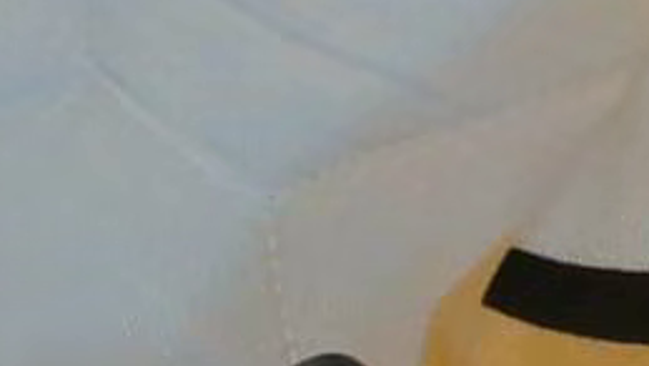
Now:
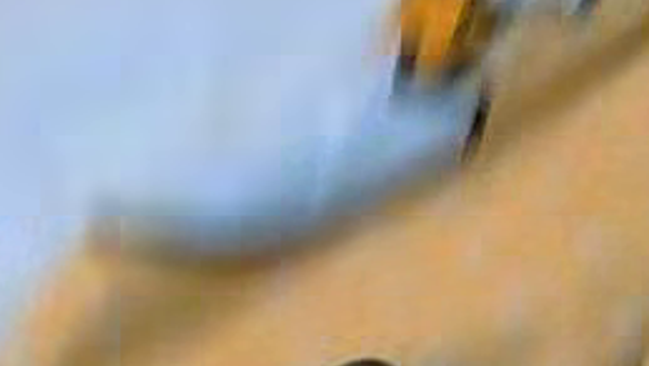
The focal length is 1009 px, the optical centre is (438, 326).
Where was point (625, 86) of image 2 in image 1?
out of view
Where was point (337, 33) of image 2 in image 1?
out of view
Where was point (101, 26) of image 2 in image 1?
out of view
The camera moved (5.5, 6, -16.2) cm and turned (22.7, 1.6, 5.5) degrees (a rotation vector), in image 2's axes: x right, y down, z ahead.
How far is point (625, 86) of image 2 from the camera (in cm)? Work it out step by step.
Match in image 1: out of view, so can't triangulate
Depth ≈ 32.2 cm
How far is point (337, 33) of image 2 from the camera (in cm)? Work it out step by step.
Match in image 1: out of view, so can't triangulate
Depth ≈ 35.1 cm
